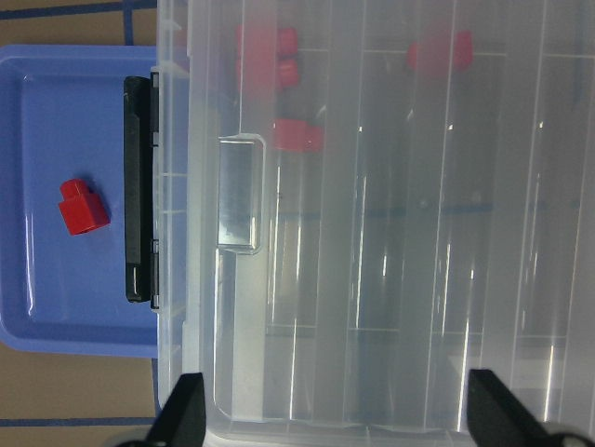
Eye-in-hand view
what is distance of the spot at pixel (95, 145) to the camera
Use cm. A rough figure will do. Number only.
48
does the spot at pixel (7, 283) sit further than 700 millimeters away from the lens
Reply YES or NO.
NO.
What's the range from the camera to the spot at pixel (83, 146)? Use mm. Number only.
478
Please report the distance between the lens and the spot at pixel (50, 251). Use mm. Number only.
491
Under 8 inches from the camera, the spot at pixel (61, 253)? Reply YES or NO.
NO.
